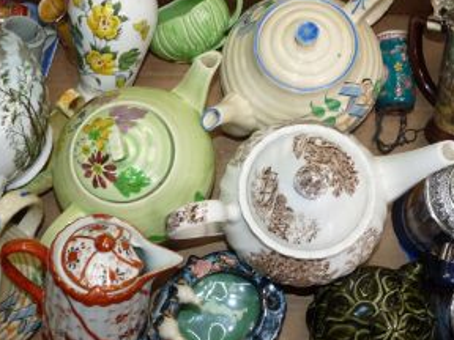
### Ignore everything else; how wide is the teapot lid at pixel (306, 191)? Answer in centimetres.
Around 11.8cm across.

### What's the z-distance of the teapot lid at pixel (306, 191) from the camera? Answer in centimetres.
Approximately 82.2cm.

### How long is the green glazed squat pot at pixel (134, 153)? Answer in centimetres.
Estimated 22.2cm.

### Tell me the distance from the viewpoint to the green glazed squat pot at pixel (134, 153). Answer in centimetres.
89.3cm from the camera.

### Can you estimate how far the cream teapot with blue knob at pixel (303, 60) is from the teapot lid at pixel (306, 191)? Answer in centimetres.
I get 14.0cm.

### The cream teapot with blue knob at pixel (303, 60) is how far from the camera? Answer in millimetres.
That's 903mm.

